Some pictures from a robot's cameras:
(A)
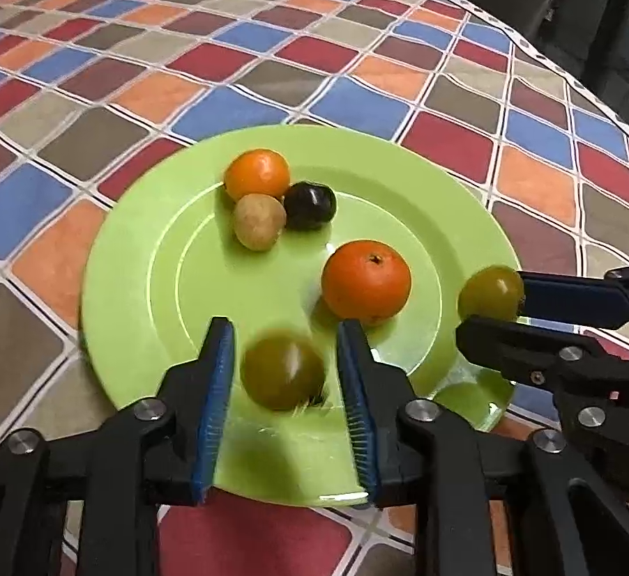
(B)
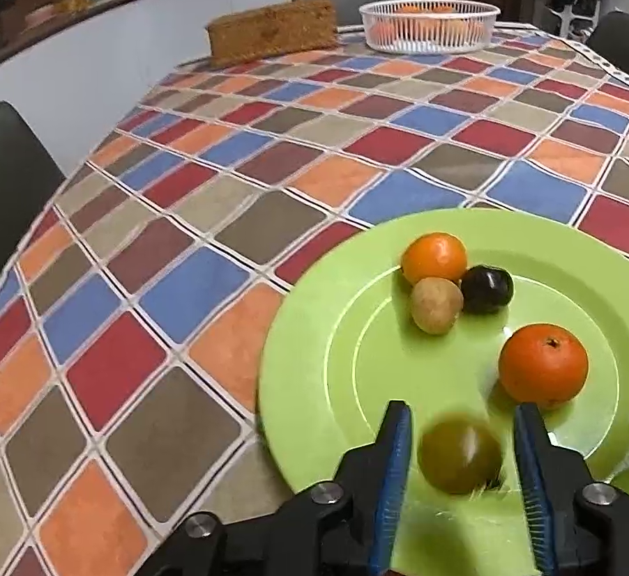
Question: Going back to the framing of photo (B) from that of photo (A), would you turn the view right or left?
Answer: left

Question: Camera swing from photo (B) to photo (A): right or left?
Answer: right

